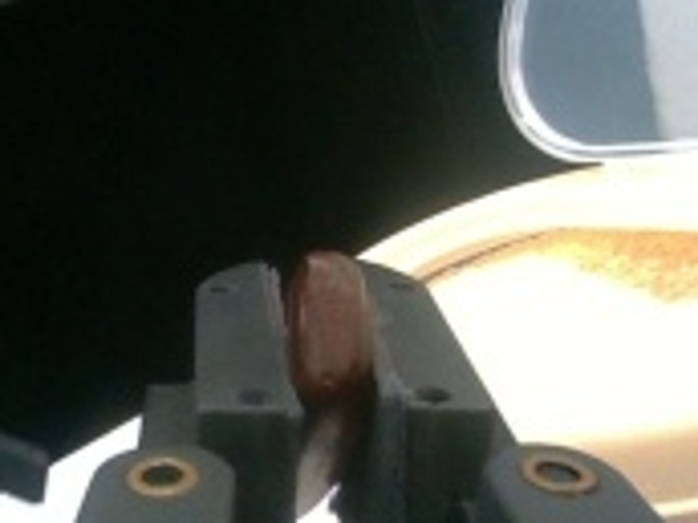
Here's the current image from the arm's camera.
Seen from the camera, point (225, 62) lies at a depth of 1397 mm.
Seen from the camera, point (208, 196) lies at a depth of 1408 mm.
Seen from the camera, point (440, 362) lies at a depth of 88 mm.
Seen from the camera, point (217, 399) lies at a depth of 78 mm.
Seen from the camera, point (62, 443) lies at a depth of 1293 mm.
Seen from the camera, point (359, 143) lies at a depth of 1580 mm.
